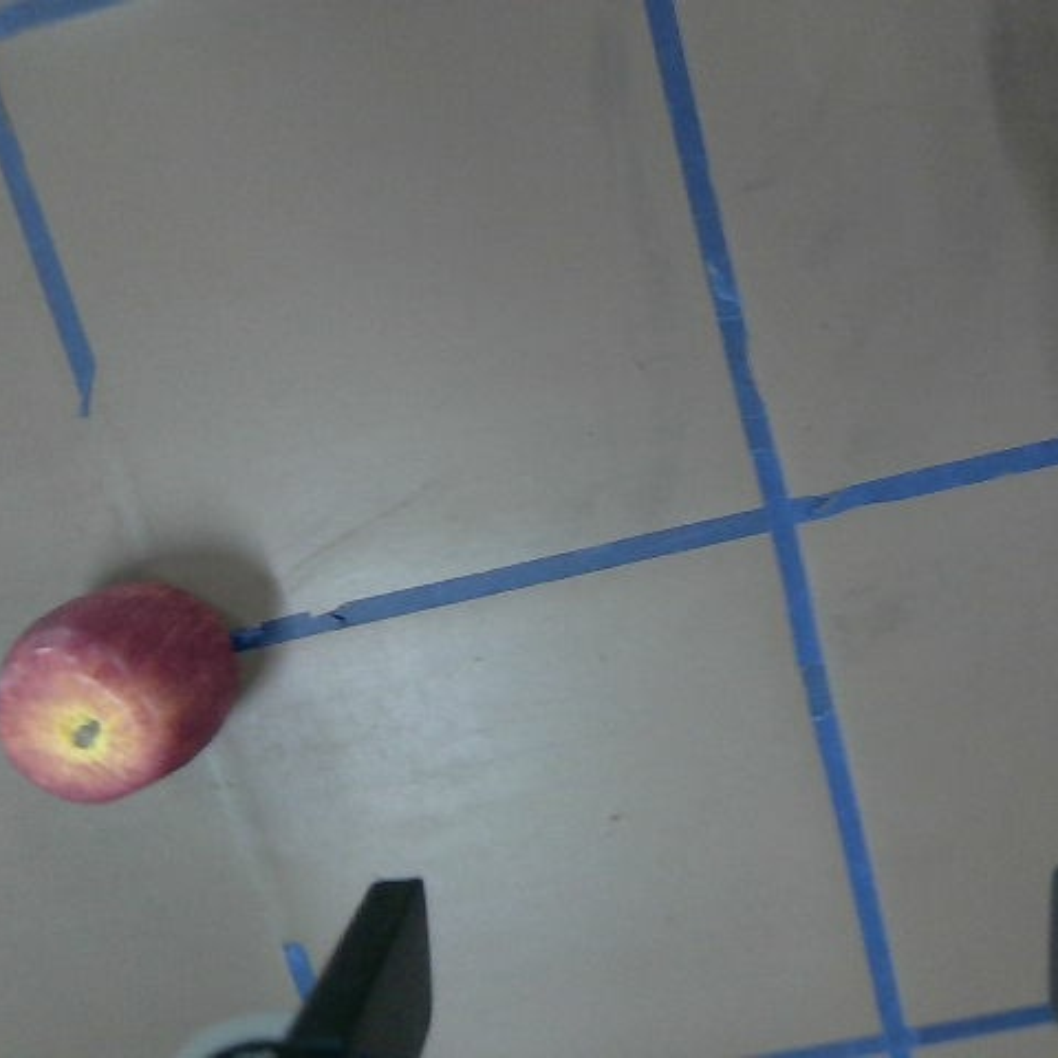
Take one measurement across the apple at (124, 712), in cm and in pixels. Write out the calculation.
Physical size: about 7.1 cm
Edges: (79, 597), (152, 781)
Size in the image = sqrt((152 - 79)^2 + (781 - 597)^2) = 198 px
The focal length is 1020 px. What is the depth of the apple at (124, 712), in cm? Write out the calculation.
Depth = focal length * physical size / size in the image = 1020 * 7.1 / 198 = 36.6 cm
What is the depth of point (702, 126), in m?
0.36
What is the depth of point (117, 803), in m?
0.43
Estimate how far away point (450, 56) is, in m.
0.35
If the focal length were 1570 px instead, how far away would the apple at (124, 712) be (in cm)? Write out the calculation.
Depth = focal length * physical size / size in the image = 1570 * 7.1 / 198 = 56.3 cm
